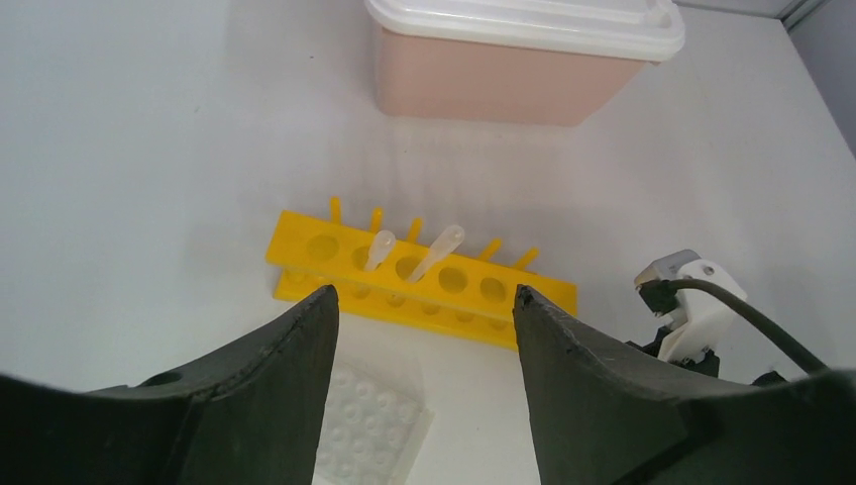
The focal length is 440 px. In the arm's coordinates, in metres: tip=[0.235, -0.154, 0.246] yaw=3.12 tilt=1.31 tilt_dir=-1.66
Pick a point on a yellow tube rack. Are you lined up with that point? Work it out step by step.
Yellow tube rack: at (455, 303)
Spot straight below the gripper: (362, 380)
Error right in the image ≈ 0.055 m
Error up in the image ≈ 0.042 m
Image right, in the arm's axes = (cos(yaw), sin(yaw)) = (cos(3.12), sin(3.12)) = (-1.000, 0.022)
Image up, in the arm's axes = (-sin(yaw), cos(yaw)) = (-0.022, -1.000)
Move = error right · image right + error up · image up = 0.055 · (-1.000, 0.022) + 0.042 · (-0.022, -1.000) = (-0.056, -0.041) m
New position = tip + move = (0.235, -0.154) + (-0.056, -0.041) = (0.179, -0.195) m
Distance to move = √((-0.056)² + (-0.041)²) = 0.069 m
Lined up (within 0.02 m)? 0.069 ≥ 0.02, so no
